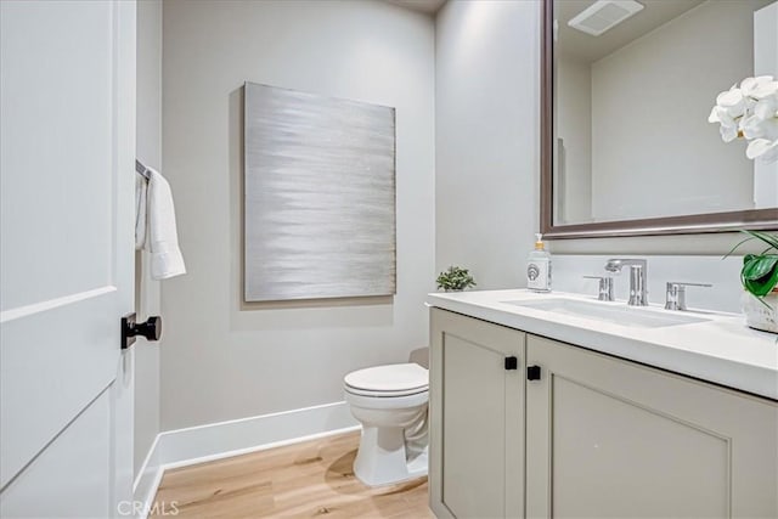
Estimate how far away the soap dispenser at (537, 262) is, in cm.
152.3
